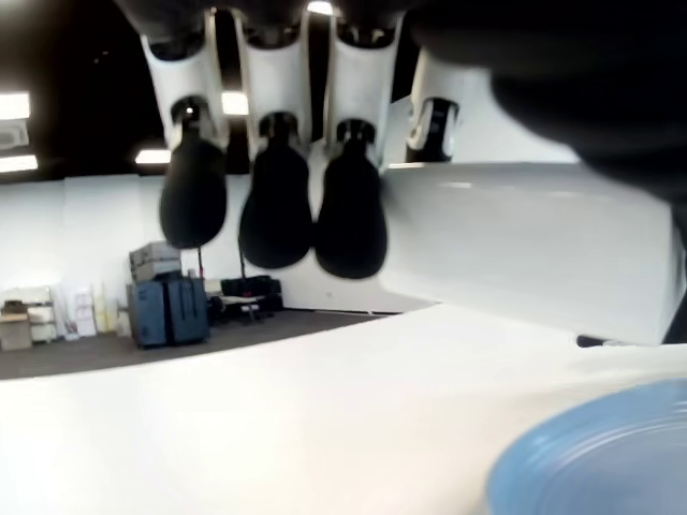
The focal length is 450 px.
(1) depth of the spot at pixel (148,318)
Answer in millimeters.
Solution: It's 4608 millimeters away.
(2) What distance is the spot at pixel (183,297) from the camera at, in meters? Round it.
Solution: The camera is 4.76 meters from the spot at pixel (183,297).
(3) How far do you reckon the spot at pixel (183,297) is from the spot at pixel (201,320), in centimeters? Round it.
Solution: Around 33 centimeters.
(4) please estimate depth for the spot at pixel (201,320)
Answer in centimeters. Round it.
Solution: The depth is 487 centimeters.
